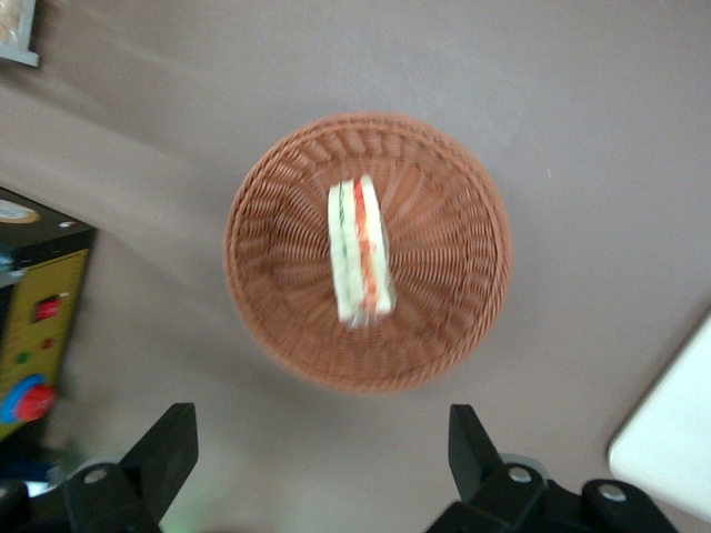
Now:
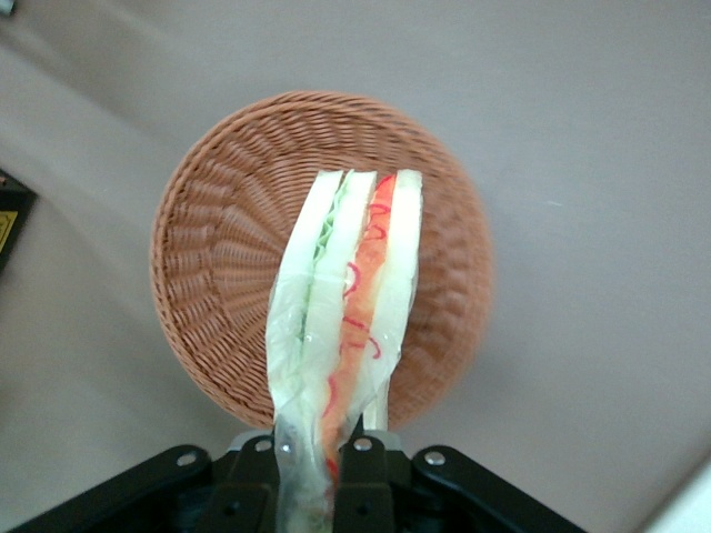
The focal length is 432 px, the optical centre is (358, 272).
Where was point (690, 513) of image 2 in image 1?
[666, 388]
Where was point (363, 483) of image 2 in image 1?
on the gripper
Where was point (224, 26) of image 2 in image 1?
[244, 53]
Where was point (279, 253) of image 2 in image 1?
[328, 248]
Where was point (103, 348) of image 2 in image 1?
[184, 348]
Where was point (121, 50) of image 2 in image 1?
[150, 87]
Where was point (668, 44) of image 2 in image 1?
[630, 28]
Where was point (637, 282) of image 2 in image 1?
[619, 226]
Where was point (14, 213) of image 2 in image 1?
[85, 250]
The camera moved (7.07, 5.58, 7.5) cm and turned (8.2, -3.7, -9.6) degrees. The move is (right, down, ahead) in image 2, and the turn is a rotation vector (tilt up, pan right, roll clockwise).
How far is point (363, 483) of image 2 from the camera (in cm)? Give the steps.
In image 1: it moves with the camera, so can't triangulate
Depth by eye ≈ 9.4 cm
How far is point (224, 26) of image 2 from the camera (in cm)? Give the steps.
In image 1: (244, 53)
Lens distortion: small
With the camera's turn undone = (244, 53) rotated by (-8.2, 3.7, 9.6) degrees = (309, 116)
Parallax in y = 116 − 26 = 90 px
Pixels from centre = 116 − 272 = -156 px
Depth = (focal length × move down − pixels from centre × move ahead) ÷ parallax = (432 × 5.58 − (-156) × 7.5) ÷ 90 = (2410.56 − (-1170)) ÷ 90 = 3580.56 ÷ 90 = 39.8 cm
